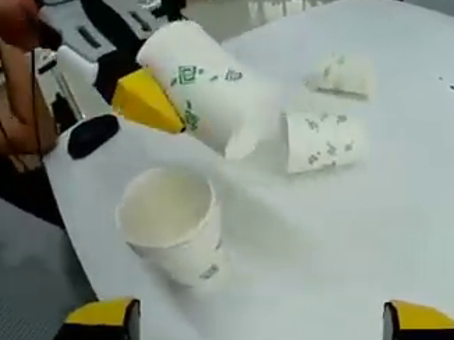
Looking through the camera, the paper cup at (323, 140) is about 29cm away.
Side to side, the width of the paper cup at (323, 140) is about 6cm.
